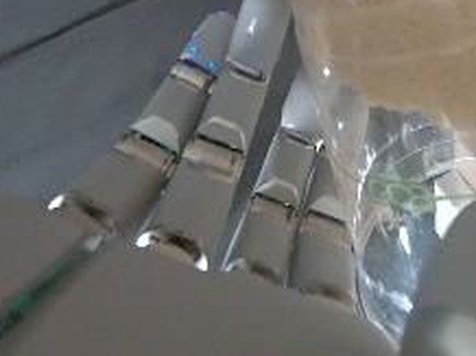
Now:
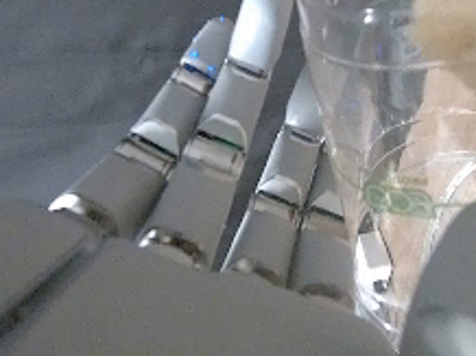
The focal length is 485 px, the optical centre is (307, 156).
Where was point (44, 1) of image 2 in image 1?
[85, 63]
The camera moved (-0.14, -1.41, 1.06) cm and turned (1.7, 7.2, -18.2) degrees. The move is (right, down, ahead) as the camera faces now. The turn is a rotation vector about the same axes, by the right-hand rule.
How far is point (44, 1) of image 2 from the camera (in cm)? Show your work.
Same point in image 1: (85, 63)
Lens distortion: small, but non-square pixels can throw off triangulation
Depth ≈ 46.3 cm
